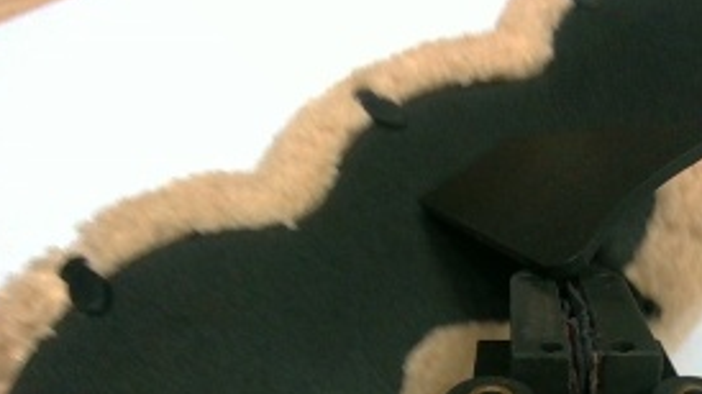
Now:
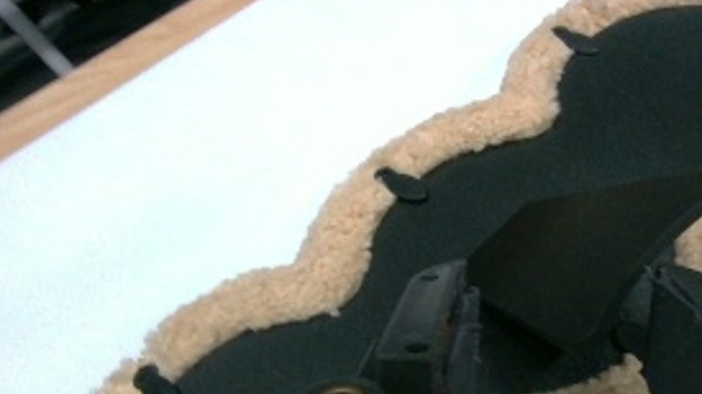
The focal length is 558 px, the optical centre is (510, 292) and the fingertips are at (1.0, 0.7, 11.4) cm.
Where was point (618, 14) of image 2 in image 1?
out of view
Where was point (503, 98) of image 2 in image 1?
[496, 35]
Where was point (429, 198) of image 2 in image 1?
[407, 124]
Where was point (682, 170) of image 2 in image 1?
[673, 122]
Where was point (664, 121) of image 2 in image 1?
[659, 77]
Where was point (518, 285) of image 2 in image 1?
[495, 210]
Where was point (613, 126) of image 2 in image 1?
[606, 76]
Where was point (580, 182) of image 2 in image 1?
[567, 124]
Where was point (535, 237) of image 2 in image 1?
[515, 168]
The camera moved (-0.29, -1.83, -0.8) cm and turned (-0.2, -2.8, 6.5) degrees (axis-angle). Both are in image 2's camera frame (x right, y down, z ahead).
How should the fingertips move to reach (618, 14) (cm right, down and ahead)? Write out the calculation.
Match in image 1: out of view, so can't triangulate
Estimated depth ≈ 20.9 cm
Right of the camera = (x - centre x) * depth / focal length = (618 - 510) * 20.9 / 558 = 4.0 cm
Down from the camera = (y - centre y) * depth / focal length = (14 - 292) * 20.9 / 558 = -10.4 cm
Offset = (right, down, depth) - fingertips = (4.0, -10.4, 20.9) - (1.0, 0.7, 11.4) = (3.0, -11.1, 9.5) cm
Between the fingers? no
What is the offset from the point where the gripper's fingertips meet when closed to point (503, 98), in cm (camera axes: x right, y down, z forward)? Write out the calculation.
Match in image 1: (496, 35)
Lens distortion: small
With the camera's turn undone = (496, 35) rotated by (0.2, 2.8, -6.5) degrees = (494, 35)
Shift in y = 35 - 98 = -63 px
Pixels from centre = 35 - 292 = -257 px
Depth = (focal length * move down - pixels from centre * move ahead) / shift = (558 * (-1.83) - (-257) * (-0.8)) / (-63) = (-1021.14 - 205.6) / (-63) = -1226.74 / (-63) = 19.5 cm
Right of the camera = (x - centre x) * depth / focal length = (503 - 510) * 19.5 / 558 = -0.2 cm
Down from the camera = (y - centre y) * depth / focal length = (98 - 292) * 19.5 / 558 = -6.8 cm
Offset = (right, down, depth) - fingertips = (-0.2, -6.8, 19.5) - (1.0, 0.7, 11.4) = (-1.2, -7.5, 8.1) cm
Between the fingers? no
